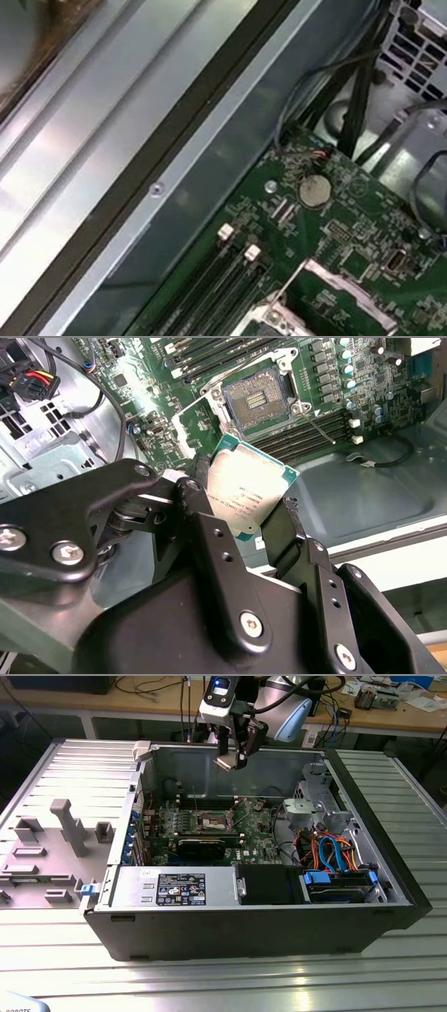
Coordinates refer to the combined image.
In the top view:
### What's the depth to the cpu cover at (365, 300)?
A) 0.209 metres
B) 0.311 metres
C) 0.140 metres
B

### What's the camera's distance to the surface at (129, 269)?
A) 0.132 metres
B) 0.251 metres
B

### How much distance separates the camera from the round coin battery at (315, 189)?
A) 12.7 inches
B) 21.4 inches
A

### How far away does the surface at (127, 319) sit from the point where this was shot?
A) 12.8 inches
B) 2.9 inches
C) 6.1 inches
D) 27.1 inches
A

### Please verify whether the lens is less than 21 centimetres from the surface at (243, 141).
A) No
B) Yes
A

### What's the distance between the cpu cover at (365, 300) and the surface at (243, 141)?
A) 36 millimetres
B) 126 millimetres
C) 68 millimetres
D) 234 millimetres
B

